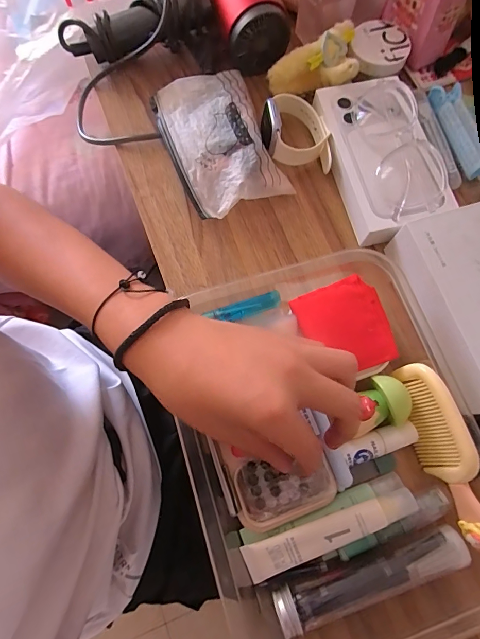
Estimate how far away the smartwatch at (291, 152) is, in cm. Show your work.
Opposite edges: (295, 95), (295, 166)
True span ≈ 7.1 cm
Span in pixels = 166 − 95 = 71 px
Focal length ≈ 360 px
Depth = focal length × true span / span in pixels = 360 × 7.1 / 71 = 36.0 cm
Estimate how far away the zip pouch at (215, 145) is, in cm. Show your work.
Opposite edges: (187, 77), (244, 199)
True span ≈ 13.7 cm
Span in pixels = √((244 − 187)² + (199 − 77)²) = 135 px
Depth = focal length × true span / span in pixels = 360 × 13.7 / 135 = 36.5 cm
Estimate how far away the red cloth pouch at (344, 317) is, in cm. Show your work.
Opposite edges: (327, 286), (363, 371)
True span ≈ 7.4 cm
Span in pixels = √((363 − 327)² + (371 − 286)²) = 92 px
Depth = focal length × true span / span in pixels = 360 × 7.4 / 92 = 29.0 cm
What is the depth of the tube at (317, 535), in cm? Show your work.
Opposite edges: (246, 567), (417, 503)
True span ≈ 12.7 cm
Span in pixels = √((417 − 246)² + (567 − 503)²) = 183 px
Depth = focal length × true span / span in pixels = 360 × 12.7 / 183 = 25.0 cm
